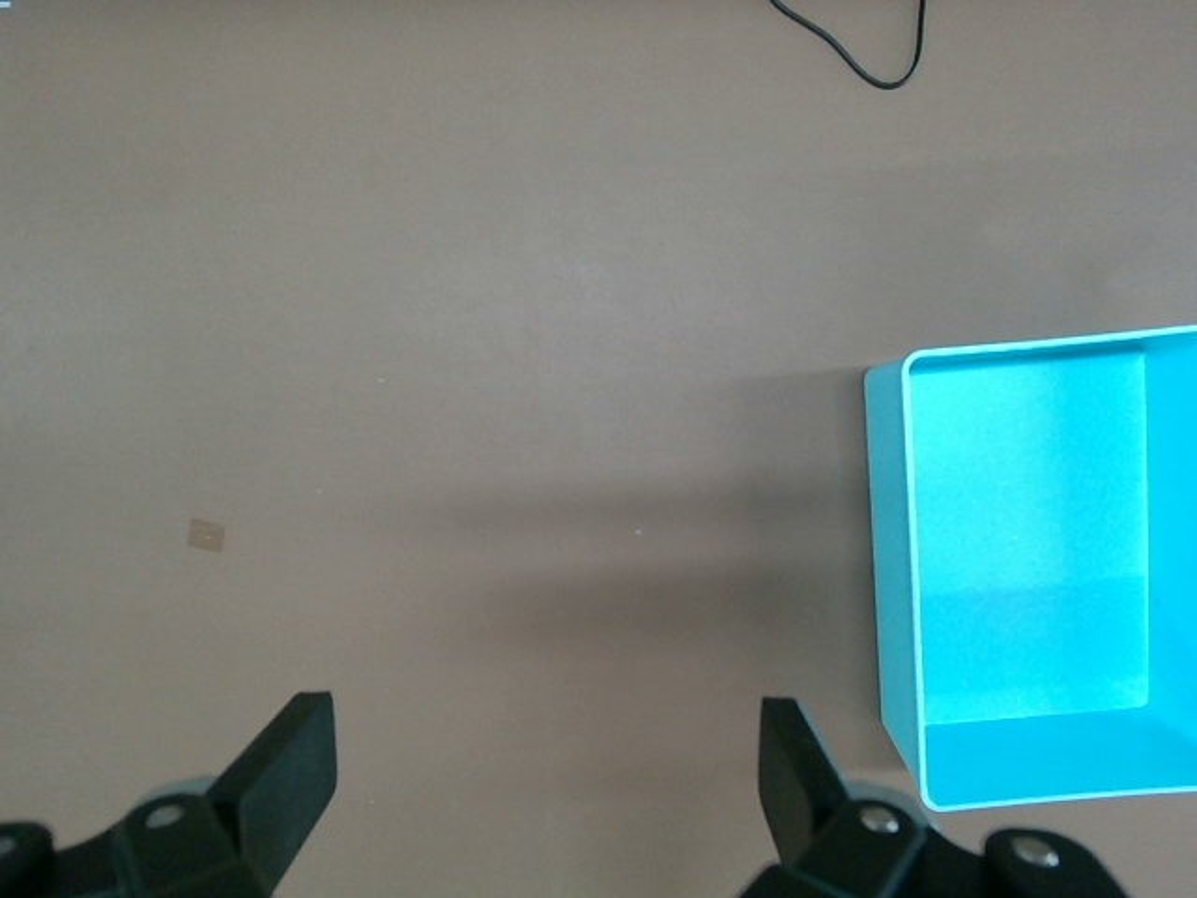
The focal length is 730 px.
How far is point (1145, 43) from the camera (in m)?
0.545
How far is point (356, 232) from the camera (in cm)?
56.1
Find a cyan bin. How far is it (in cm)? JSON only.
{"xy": [1033, 466], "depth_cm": 57.3}
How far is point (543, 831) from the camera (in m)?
0.605
